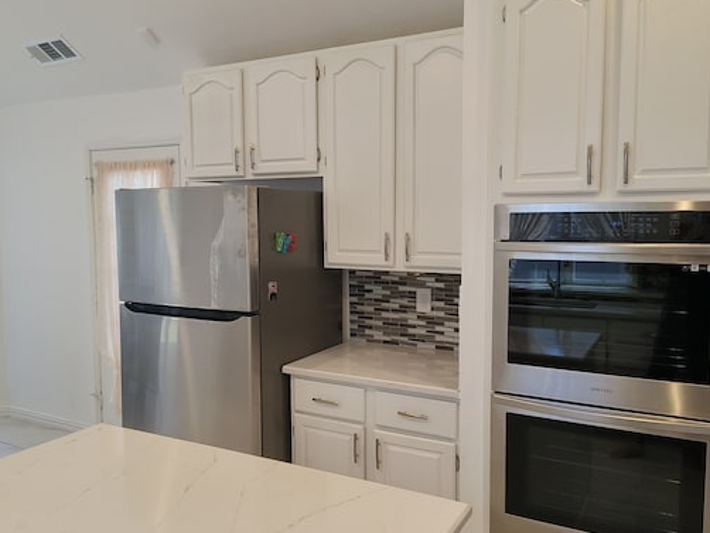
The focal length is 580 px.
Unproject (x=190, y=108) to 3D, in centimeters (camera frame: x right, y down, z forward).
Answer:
(-90, -87, 312)

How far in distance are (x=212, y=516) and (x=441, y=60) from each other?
2054 mm

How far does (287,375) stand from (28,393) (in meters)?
2.91

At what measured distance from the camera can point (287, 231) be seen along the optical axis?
8.90ft

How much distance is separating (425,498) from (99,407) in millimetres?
3523

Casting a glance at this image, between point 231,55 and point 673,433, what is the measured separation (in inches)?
112

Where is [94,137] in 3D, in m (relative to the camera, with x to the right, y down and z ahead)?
(-1.84, -0.91, 3.99)

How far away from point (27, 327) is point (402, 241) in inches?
133

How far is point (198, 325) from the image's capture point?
8.75ft

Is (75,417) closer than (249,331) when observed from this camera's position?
No

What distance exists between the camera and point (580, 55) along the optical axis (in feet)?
6.18

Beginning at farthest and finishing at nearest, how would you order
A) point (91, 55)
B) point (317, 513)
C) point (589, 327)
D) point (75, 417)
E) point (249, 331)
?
point (75, 417)
point (91, 55)
point (249, 331)
point (589, 327)
point (317, 513)

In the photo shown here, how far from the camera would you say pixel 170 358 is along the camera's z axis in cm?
277

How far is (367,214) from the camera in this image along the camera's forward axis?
2750 mm

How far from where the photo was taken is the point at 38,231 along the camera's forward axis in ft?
14.2

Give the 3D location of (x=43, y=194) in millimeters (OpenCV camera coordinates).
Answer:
(-2355, -545, 4273)

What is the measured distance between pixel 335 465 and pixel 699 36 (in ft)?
7.02

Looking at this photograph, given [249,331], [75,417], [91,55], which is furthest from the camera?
[75,417]

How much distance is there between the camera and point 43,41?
11.8 feet

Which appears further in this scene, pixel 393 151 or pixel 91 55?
pixel 91 55

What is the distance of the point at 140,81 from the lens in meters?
3.70

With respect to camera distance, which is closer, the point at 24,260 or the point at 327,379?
the point at 327,379

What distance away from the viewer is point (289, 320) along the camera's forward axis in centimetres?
277
